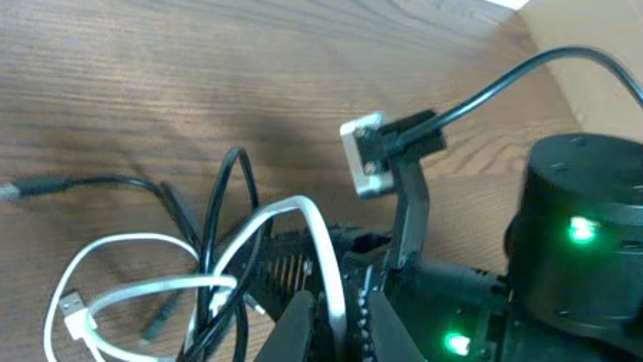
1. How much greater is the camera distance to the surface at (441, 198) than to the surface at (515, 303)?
The additional distance from the camera to the surface at (441, 198), beyond the surface at (515, 303), is 33.3cm.
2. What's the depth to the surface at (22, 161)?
Judging by eye, the surface at (22, 161) is 31.6cm from the camera.
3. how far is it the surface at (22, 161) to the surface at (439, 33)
The distance of the surface at (22, 161) from the surface at (439, 33) is about 57.6cm.
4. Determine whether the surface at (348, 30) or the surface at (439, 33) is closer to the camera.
In this photo, of the surface at (348, 30) and the surface at (439, 33), the one closer to the camera is the surface at (348, 30).
